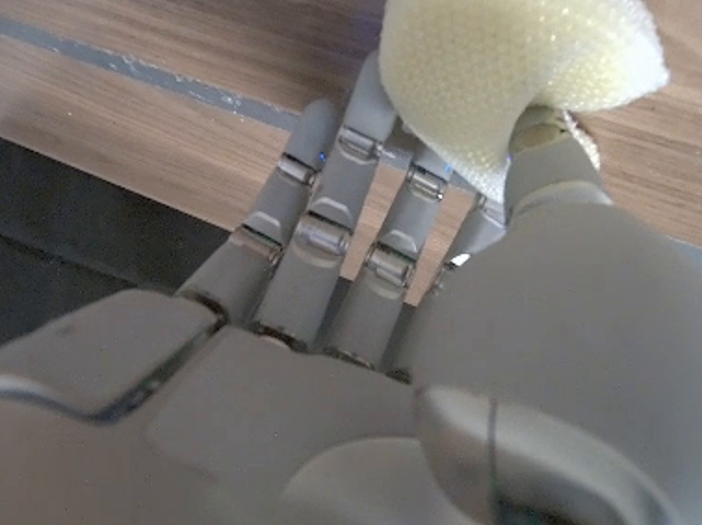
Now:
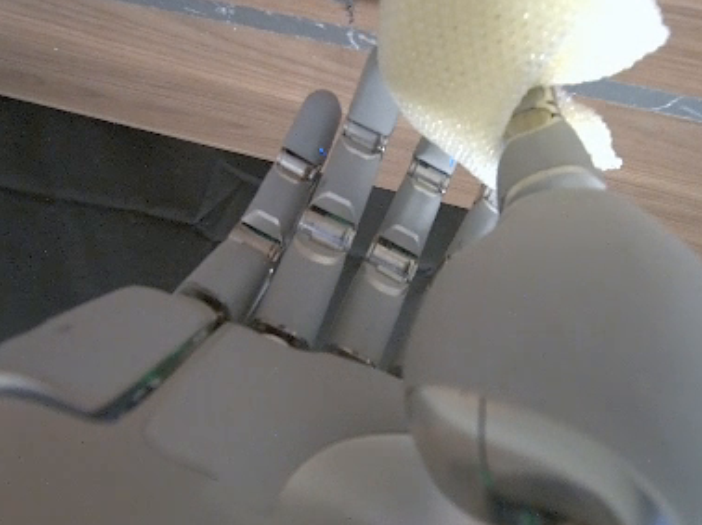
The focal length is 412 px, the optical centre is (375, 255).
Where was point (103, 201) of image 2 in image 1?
[97, 265]
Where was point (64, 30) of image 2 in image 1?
[76, 97]
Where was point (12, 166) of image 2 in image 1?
[17, 215]
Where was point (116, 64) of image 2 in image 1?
[125, 135]
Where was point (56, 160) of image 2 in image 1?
[62, 216]
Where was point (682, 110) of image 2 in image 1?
out of view
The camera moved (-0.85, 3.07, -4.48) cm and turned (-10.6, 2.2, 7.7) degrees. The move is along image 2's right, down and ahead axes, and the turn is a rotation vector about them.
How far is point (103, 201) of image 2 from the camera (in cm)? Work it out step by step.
Match in image 1: (97, 265)
Lens distortion: small
Corrected for the turn = (97, 265) rotated by (10.6, -2.2, -7.7) degrees = (71, 227)
Parallax in x = 71 - 103 = -32 px
Pixels from centre = 71 - 375 = -304 px
Depth = (focal length * move right - pixels from centre * move ahead) / parallax = (412 * (-0.85) - (-304) * (-4.48)) / (-32) = (-350.2 - 1361.92) / (-32) = -1712.12 / (-32) = 53.5 cm
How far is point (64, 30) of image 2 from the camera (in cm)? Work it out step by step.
Match in image 1: (76, 97)
Lens distortion: small, but non-square pixels can throw off triangulation
Depth ~ 32.2 cm
